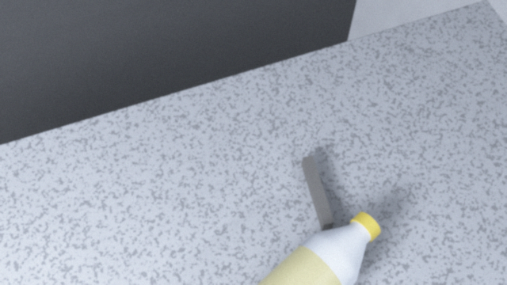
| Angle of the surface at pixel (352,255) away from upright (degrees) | 50 |
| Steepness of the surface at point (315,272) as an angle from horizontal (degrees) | 5 |
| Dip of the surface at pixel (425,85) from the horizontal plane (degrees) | 0 |
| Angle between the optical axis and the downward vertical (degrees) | 29 |
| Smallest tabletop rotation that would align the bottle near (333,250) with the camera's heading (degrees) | 47 |
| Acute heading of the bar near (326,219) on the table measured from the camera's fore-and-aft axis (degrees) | 14 |
